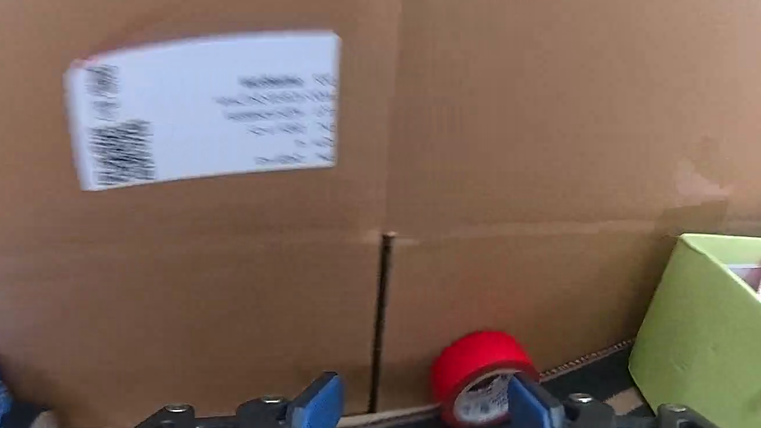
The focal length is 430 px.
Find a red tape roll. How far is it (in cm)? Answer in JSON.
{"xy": [472, 373], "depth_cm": 17.5}
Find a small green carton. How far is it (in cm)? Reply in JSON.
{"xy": [713, 349], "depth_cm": 16.8}
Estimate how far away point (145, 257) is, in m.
0.124
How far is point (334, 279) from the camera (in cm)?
15.6
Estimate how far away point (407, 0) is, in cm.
11.0
